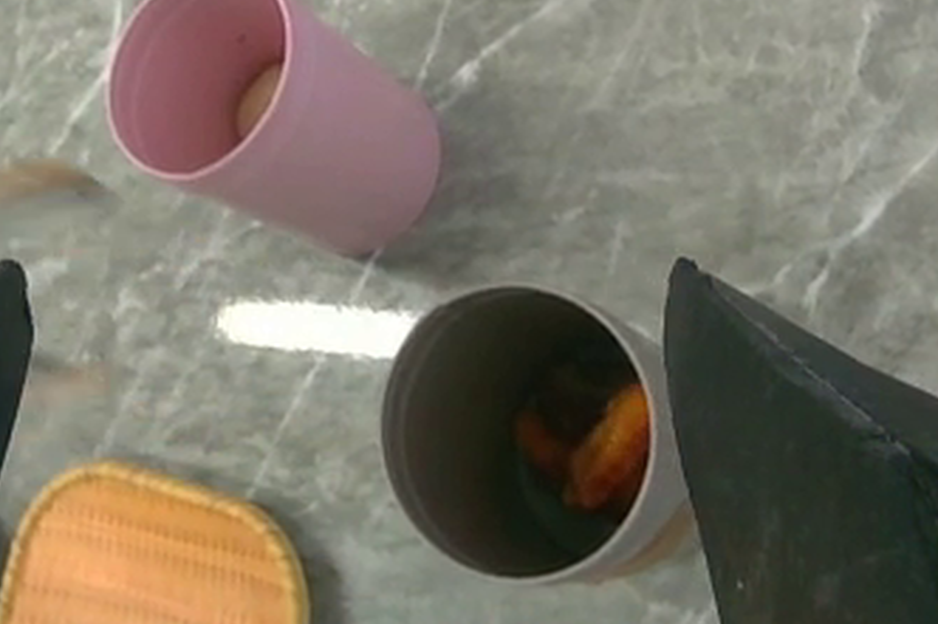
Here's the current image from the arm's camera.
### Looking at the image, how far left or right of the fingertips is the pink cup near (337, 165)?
Left: 17 mm

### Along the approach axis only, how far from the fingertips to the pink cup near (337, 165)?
255 mm

